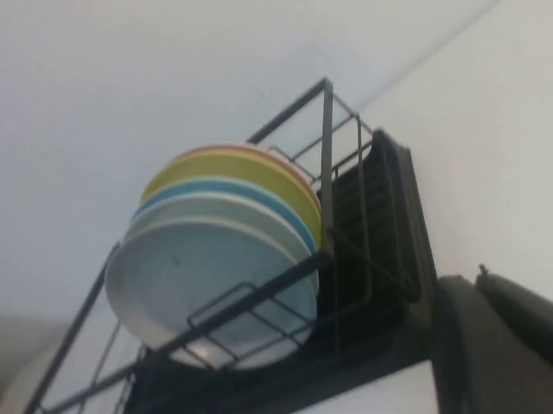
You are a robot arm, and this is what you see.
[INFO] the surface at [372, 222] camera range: 45.0 centimeters.
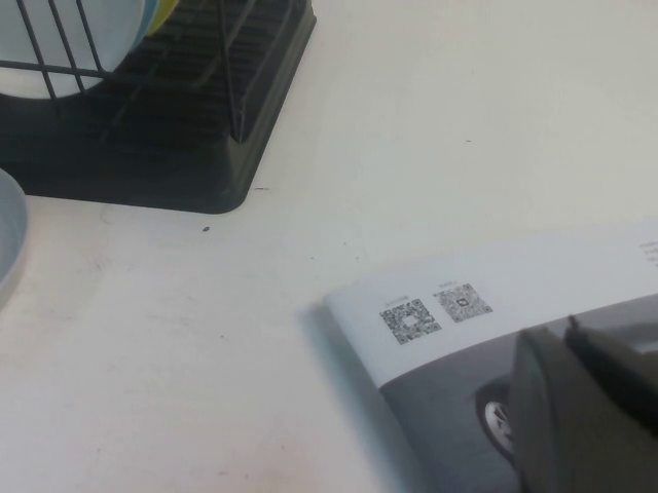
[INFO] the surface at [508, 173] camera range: 37.1 centimeters.
